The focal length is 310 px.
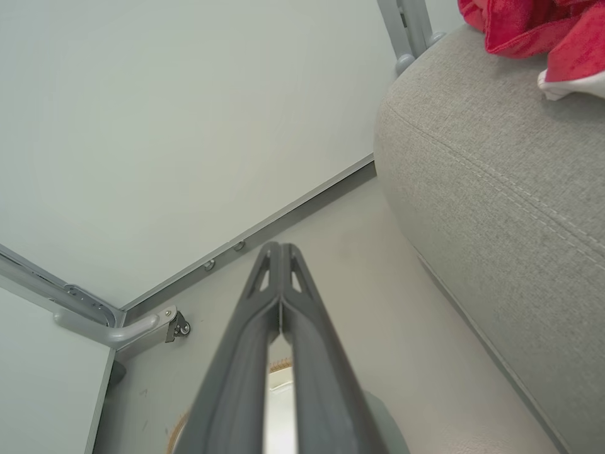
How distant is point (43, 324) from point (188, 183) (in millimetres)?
462

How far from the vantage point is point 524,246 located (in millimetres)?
218

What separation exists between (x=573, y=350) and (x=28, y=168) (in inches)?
33.39

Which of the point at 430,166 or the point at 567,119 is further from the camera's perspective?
the point at 430,166

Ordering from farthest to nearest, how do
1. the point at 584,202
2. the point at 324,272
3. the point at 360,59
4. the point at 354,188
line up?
the point at 354,188, the point at 324,272, the point at 360,59, the point at 584,202

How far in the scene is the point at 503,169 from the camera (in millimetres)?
236

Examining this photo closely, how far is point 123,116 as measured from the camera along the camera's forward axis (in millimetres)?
564

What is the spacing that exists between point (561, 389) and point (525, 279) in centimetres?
9.0

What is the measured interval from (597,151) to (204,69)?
1.855 feet

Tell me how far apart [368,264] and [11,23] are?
76.1 centimetres

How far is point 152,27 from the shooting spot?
0.493 m

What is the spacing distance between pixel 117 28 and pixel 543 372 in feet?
2.312

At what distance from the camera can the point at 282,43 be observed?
0.563m

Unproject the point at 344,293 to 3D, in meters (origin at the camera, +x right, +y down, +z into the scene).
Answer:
(0.083, 0.135, 0.639)

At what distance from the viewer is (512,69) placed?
26.3 centimetres

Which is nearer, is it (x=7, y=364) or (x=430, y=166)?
(x=430, y=166)

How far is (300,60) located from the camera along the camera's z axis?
1.930ft

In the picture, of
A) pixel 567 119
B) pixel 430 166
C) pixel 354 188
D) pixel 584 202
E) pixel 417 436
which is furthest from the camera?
pixel 354 188

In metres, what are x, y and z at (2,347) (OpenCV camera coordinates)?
(-0.597, 0.242, 0.537)

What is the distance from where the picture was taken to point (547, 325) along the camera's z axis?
0.215m

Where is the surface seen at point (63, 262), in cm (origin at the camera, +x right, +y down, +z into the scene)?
(-61.6, 9.3, 72.9)

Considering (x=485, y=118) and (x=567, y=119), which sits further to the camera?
(x=485, y=118)

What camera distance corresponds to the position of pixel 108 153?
0.599 metres
